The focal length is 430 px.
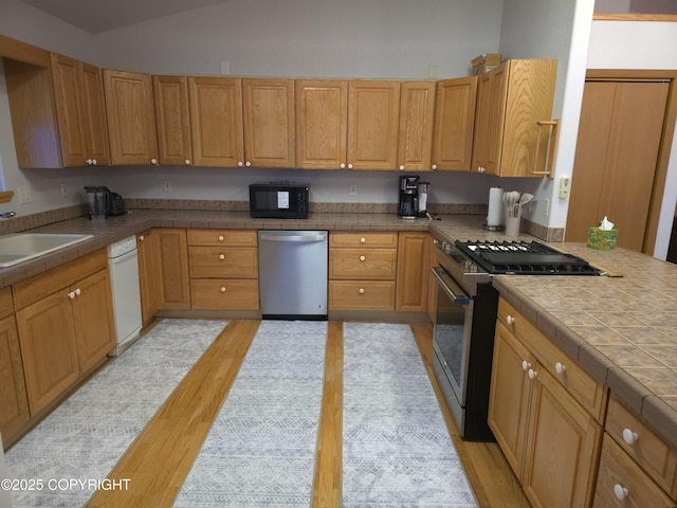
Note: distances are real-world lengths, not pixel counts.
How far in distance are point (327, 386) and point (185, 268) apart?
1.76m

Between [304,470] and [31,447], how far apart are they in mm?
1409

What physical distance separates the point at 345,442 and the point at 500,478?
768mm

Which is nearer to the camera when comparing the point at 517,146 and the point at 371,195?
the point at 517,146

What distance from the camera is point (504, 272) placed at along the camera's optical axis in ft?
6.93

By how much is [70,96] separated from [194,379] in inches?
86.4

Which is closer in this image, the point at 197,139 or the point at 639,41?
the point at 639,41

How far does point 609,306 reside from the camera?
166 centimetres

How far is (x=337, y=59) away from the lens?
13.0 ft

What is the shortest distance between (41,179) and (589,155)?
4.08m

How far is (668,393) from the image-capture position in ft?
3.46

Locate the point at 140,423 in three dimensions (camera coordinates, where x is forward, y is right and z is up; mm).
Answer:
(2381, -1102, -943)

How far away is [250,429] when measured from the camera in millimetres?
2361

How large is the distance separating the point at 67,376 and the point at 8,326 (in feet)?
1.97

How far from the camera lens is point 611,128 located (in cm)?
312

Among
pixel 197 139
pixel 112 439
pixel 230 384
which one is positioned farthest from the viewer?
pixel 197 139

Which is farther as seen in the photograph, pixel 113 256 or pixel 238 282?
pixel 238 282

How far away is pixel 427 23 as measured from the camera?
3.86 meters

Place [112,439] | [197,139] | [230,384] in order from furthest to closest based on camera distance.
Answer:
[197,139], [230,384], [112,439]

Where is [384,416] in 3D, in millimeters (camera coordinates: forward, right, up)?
(2482, 267, -941)

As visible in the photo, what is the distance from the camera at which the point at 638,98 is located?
3053 millimetres

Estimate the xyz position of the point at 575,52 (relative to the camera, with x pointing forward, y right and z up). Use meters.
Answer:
(2.55, 1.41, 1.20)

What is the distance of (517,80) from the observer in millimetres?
2777
